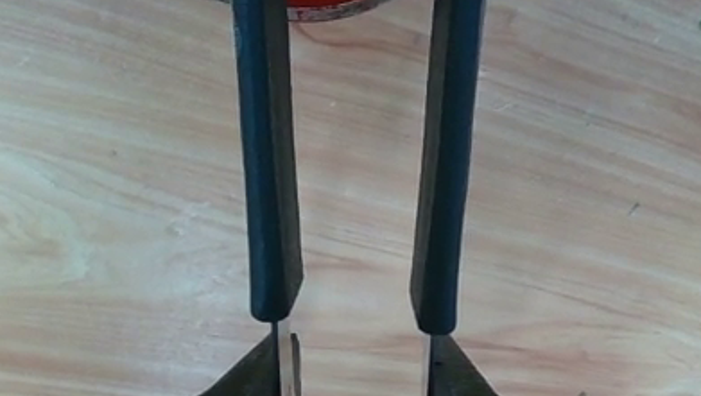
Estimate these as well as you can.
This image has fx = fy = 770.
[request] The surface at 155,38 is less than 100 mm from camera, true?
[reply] no
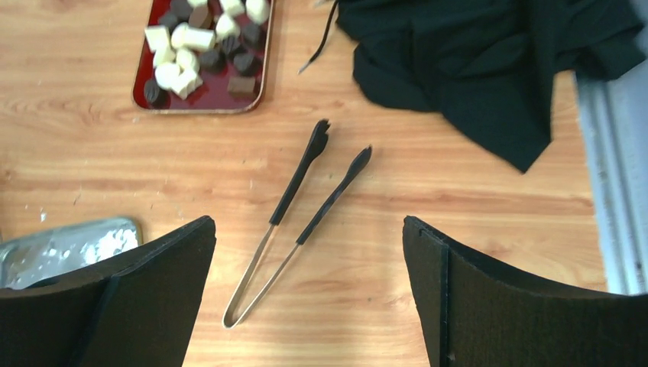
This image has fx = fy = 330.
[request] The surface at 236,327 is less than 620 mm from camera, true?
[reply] yes
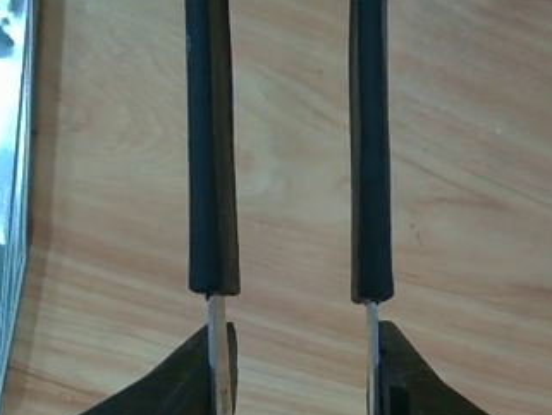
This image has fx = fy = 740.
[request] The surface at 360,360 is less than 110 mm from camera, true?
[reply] no
